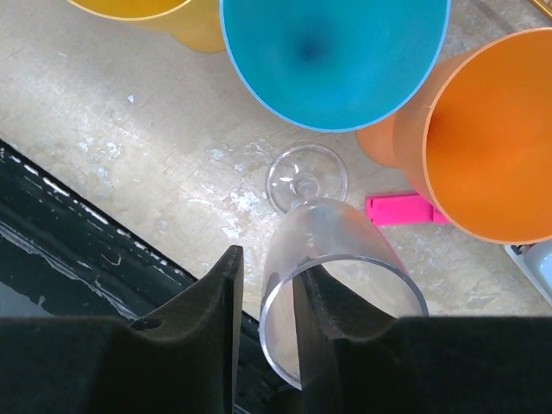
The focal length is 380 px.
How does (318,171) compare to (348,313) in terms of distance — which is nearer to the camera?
(348,313)

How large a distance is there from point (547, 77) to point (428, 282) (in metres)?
0.221

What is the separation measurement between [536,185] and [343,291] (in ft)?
0.466

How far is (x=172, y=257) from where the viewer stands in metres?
0.339

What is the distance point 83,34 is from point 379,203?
27.3cm

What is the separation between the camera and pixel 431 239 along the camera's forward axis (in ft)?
1.082

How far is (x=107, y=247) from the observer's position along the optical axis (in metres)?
0.333

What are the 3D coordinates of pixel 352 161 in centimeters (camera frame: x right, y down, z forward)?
(6.3, -3.7, 31.3)

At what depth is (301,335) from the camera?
0.106 meters

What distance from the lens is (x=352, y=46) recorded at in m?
0.210

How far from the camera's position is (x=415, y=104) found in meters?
0.159

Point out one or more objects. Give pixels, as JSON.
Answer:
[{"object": "blue cup", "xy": [331, 52]}, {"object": "clear wine glass", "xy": [322, 234]}]

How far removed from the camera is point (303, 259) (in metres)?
0.117

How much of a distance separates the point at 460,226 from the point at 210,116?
0.215 metres

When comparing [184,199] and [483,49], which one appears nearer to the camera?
[483,49]

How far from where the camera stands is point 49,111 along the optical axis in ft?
1.002

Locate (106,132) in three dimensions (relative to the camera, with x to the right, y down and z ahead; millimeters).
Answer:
(-141, -62, 309)

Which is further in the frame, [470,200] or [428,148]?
[428,148]
